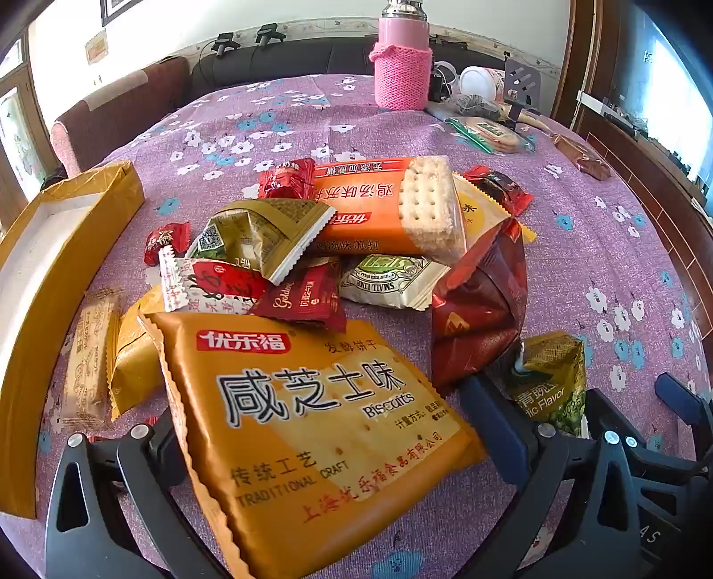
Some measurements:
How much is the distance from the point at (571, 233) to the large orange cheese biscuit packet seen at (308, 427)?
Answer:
My estimate is 24.8 cm.
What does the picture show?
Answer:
A pile of wrapped snacks on a table with a purple floral cloth, with dark gripper jaws at the bottom and a pink bottle behind.
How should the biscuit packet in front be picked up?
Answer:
Grip it gently by its edges so the biscuits inside don't get crushed.
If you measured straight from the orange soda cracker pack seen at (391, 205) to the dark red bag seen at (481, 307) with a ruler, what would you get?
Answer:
It's about 7.1 cm.
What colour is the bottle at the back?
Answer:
Pink
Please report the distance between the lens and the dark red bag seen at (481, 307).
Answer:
Looks like 7.5 cm.
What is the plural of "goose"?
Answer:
Geese
